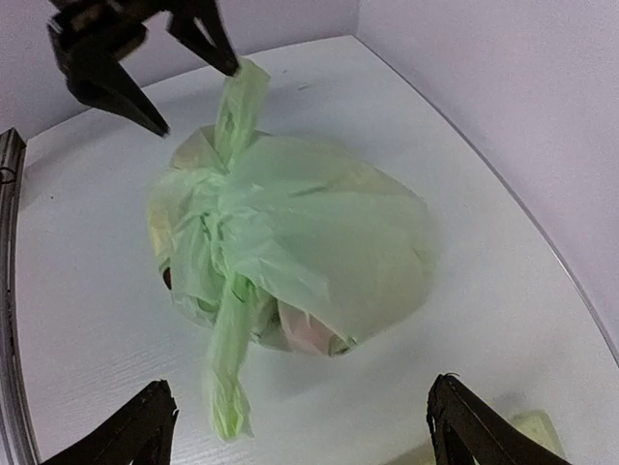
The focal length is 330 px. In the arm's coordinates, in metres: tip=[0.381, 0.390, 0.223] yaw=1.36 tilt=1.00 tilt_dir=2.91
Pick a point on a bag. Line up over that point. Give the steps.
Bag: at (265, 222)
Going straight down, the gripper lands at: (293, 409)
Offset right in the image ~ -0.019 m
Offset up in the image ~ 0.112 m
Image right, in the arm's axes = (cos(yaw), sin(yaw)) = (cos(1.36), sin(1.36)) = (0.209, 0.978)
Image up, in the arm's axes = (-sin(yaw), cos(yaw)) = (-0.978, 0.209)
Move = offset right * image right + offset up * image up = -0.019 * (0.209, 0.978) + 0.112 * (-0.978, 0.209) = (-0.114, 0.005) m
Goal = tip + move = (0.381, 0.390) + (-0.114, 0.005) = (0.267, 0.395) m
Distance to move = sqrt((-0.114)**2 + 0.005**2) = 0.114 m
Lined up before moving (within 0.02 m)? 0.114 >= 0.02, so no
